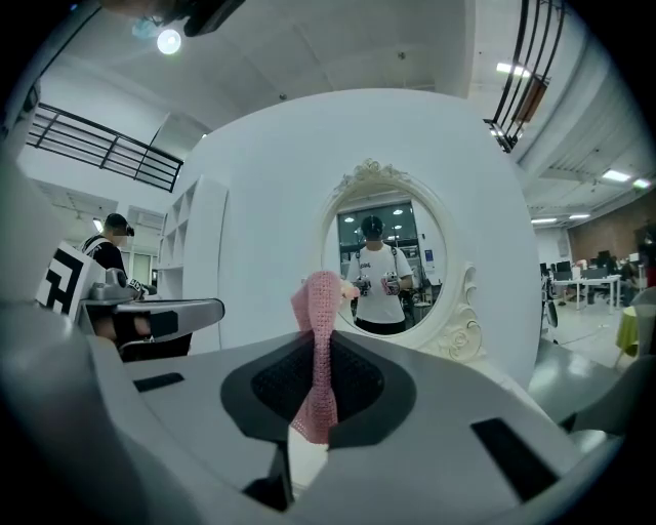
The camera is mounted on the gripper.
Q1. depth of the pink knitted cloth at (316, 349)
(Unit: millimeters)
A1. 96 millimeters.

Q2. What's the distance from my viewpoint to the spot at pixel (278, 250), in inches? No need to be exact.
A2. 30 inches.

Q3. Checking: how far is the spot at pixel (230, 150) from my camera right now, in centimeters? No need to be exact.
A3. 120 centimeters.

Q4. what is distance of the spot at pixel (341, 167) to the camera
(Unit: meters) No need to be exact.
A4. 0.69 meters.

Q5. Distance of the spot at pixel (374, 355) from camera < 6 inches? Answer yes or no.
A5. Yes.

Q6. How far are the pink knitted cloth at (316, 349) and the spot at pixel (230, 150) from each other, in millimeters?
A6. 1825 millimeters.

